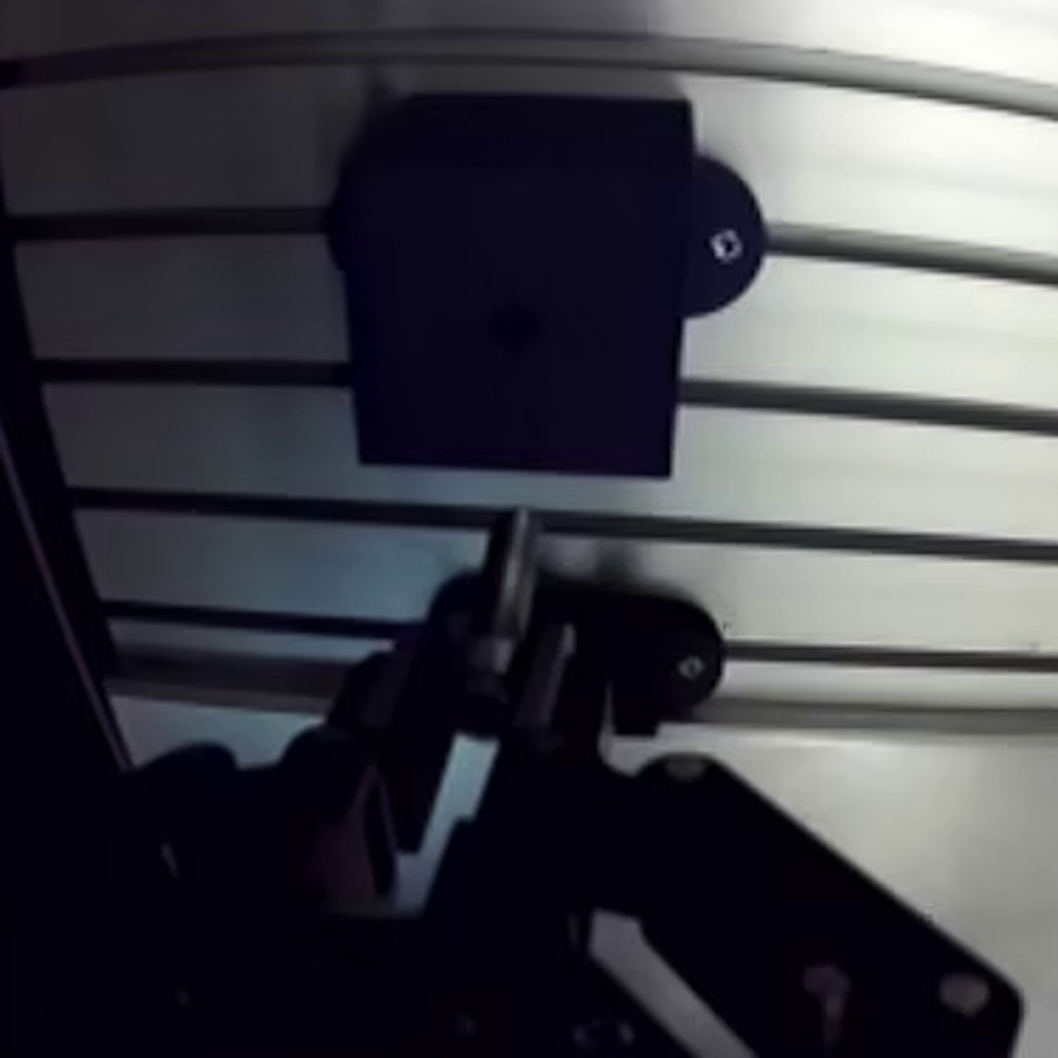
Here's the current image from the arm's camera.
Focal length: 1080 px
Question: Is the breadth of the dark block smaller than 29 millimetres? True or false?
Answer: False

